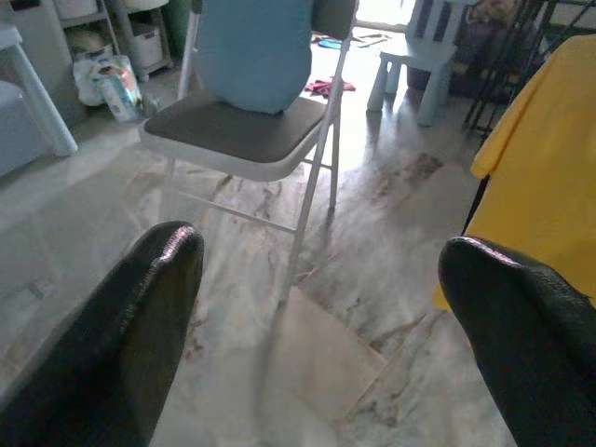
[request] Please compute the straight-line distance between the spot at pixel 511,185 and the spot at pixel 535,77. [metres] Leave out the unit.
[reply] 0.169
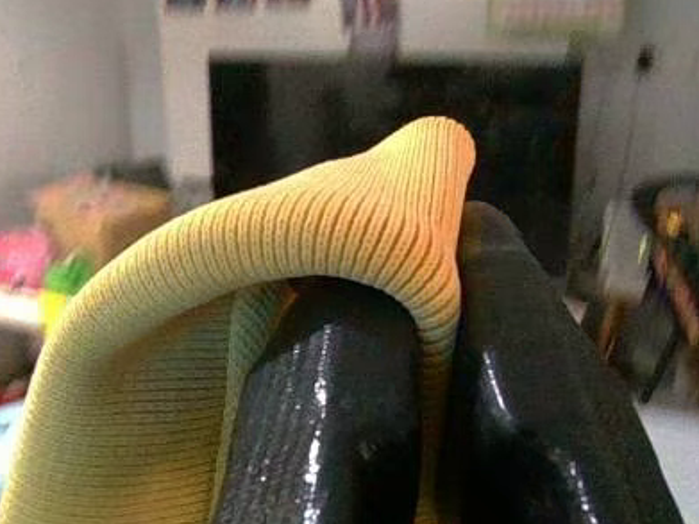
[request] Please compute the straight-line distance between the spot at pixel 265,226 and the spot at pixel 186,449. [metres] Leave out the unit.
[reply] 0.034
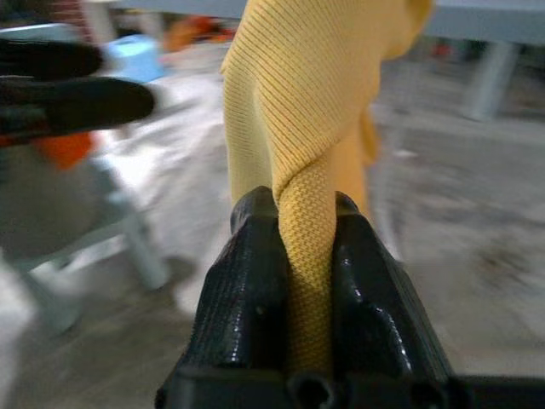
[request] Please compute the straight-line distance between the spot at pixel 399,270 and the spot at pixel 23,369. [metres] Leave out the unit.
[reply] 1.089
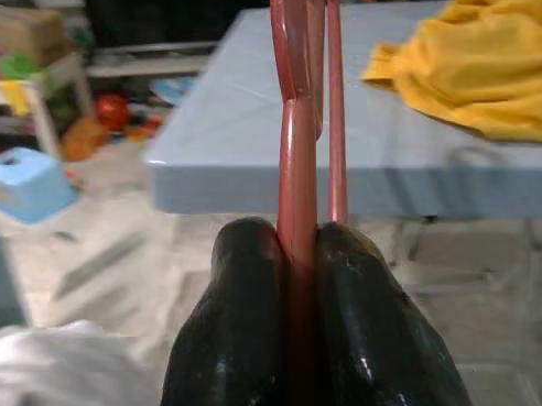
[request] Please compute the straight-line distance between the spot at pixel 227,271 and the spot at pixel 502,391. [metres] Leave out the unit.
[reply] 1.085
